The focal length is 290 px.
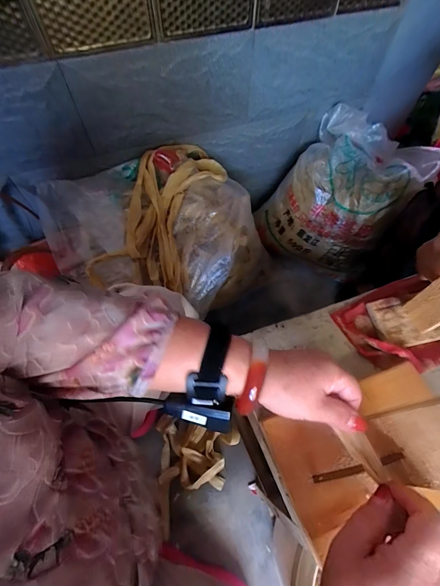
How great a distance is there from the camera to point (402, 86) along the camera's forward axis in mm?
897

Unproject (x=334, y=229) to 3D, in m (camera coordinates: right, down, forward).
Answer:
(0.323, -0.180, 0.801)

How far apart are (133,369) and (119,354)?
0.062 ft

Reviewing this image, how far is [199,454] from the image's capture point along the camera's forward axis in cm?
71.7

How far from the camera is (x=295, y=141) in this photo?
0.91 m

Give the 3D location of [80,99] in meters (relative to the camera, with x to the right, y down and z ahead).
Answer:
(-0.281, -0.390, 0.568)

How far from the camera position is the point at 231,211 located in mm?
659

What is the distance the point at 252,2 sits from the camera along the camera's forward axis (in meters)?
0.60

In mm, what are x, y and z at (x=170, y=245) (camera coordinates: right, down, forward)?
(-109, -103, 619)

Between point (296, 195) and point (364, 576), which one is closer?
point (364, 576)

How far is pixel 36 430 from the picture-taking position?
21.2cm

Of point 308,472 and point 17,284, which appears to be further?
point 308,472

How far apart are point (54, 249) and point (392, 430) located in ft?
2.13

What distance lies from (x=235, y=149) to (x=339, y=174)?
30.8cm

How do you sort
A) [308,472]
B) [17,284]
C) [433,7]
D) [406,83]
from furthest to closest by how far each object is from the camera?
[406,83], [433,7], [308,472], [17,284]

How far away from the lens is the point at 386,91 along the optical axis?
89.0 cm

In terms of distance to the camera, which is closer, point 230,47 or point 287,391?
point 287,391

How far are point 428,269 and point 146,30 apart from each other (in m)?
0.67

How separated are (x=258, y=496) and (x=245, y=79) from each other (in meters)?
1.02

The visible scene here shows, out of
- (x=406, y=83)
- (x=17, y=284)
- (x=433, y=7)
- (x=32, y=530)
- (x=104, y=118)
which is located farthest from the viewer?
(x=406, y=83)

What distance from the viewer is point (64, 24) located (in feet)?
1.56

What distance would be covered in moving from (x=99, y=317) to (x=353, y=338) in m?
0.34

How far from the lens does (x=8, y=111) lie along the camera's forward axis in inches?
21.50
